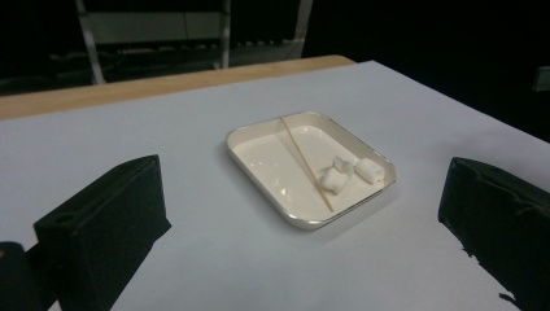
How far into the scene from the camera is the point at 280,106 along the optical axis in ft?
1.364

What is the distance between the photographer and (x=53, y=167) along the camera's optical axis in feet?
0.858

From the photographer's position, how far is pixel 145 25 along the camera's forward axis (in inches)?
60.31

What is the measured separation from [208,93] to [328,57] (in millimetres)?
377

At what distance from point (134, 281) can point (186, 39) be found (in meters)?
1.759

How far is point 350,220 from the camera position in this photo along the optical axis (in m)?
0.265

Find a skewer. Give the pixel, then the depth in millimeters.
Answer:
(308, 166), 314 millimeters

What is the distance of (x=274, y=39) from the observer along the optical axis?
256.9 centimetres

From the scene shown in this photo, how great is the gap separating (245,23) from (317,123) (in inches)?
87.30

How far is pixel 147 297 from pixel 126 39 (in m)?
1.687

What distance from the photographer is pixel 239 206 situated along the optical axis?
25.9 centimetres

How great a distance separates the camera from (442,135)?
1.379ft

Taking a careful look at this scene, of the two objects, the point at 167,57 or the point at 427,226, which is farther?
the point at 167,57

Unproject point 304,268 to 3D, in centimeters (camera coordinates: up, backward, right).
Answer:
(-8.9, -22.0, 2.3)

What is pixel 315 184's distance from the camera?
29.4cm

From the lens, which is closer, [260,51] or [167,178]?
[167,178]

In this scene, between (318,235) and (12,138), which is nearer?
(318,235)

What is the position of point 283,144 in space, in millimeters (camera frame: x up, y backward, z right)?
(14, -341, 10)
